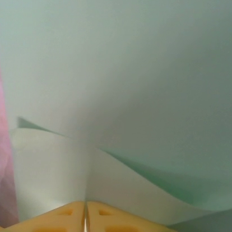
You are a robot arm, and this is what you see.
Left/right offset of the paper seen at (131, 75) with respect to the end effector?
0.013 meters to the right.
